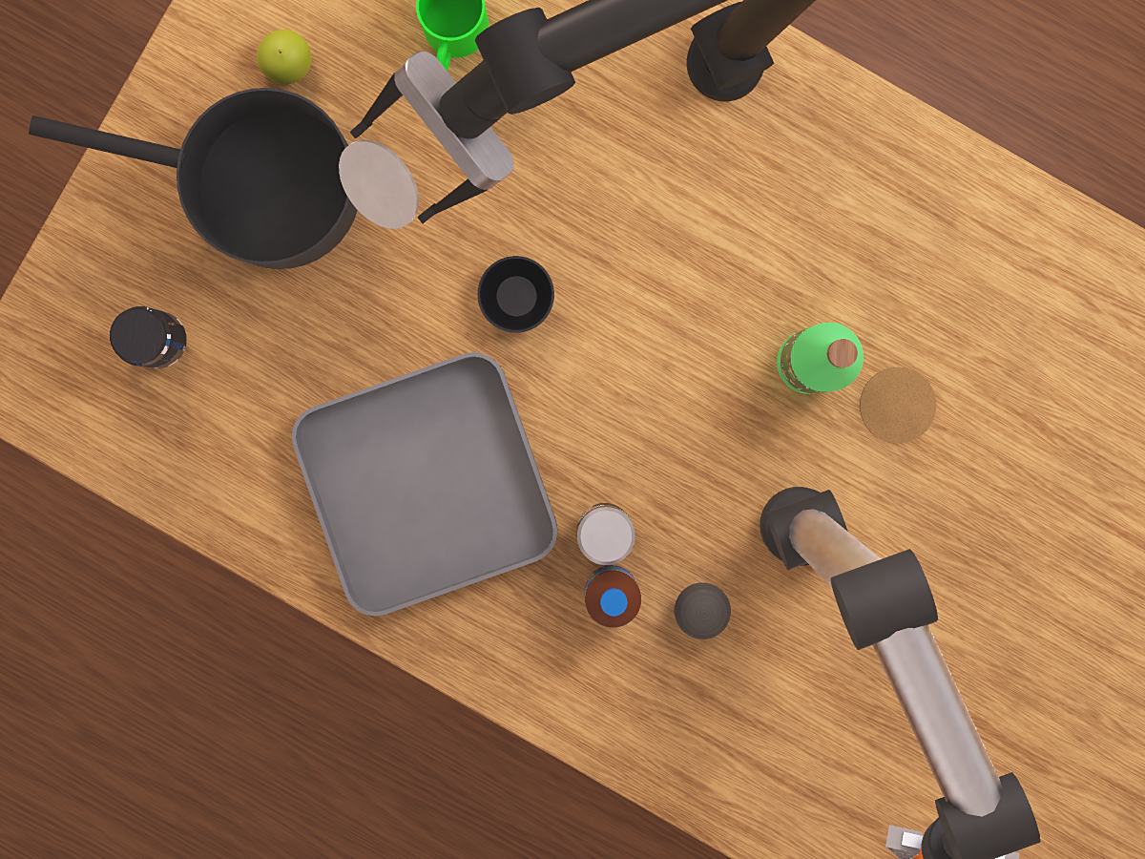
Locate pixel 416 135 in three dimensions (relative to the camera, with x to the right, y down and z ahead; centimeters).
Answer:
(-18.6, -35.1, 234.4)

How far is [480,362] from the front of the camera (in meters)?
2.342

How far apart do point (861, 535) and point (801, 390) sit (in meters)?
0.197

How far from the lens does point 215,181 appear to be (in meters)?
2.340

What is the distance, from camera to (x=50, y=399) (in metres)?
2.345

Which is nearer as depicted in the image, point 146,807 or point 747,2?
point 747,2

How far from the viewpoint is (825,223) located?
7.692ft

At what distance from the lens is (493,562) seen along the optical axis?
7.686 ft

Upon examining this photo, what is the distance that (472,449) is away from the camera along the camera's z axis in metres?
2.342

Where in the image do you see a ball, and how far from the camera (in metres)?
(702, 611), 2.279 metres

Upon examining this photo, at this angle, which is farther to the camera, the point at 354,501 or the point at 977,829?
the point at 354,501

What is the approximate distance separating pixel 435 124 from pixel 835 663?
0.841m

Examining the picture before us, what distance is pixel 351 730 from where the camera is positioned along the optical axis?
3183 mm

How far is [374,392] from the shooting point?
2.342m

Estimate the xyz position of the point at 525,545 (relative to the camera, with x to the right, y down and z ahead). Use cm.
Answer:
(-5.6, 13.8, 234.3)

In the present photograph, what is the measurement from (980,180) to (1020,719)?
644mm

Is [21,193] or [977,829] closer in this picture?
[977,829]

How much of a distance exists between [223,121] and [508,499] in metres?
0.556

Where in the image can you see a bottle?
(821, 359)
